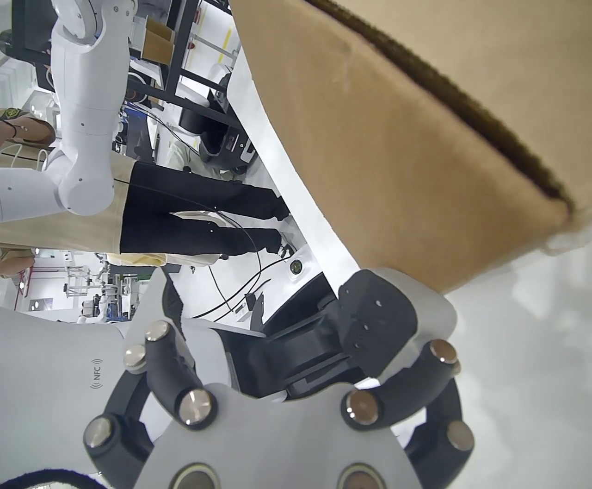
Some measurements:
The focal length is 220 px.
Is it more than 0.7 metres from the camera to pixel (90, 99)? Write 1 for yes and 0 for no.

0

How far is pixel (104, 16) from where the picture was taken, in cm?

~26.7 centimetres

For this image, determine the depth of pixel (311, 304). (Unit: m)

~0.679 metres

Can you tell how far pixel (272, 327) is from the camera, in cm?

~71.6 centimetres

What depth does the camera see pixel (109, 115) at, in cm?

~35.9 centimetres

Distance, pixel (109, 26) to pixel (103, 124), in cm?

~14.7 centimetres

